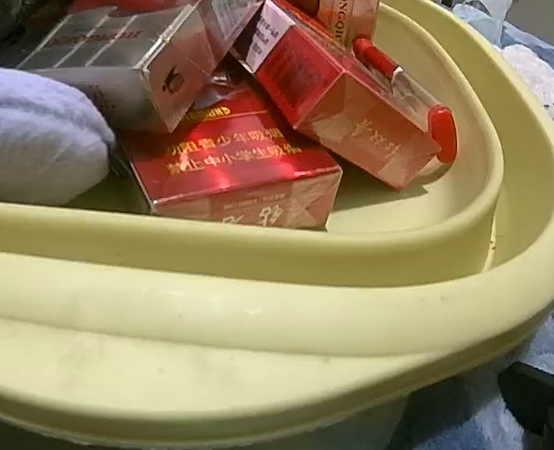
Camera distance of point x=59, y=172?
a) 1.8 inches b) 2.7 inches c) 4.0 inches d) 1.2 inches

c)

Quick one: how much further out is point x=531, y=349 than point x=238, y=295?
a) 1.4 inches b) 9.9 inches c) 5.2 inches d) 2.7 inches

d)

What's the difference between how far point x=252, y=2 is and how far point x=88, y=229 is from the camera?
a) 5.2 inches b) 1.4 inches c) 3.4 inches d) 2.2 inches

d)

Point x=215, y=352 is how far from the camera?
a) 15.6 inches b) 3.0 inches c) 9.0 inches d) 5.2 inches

b)

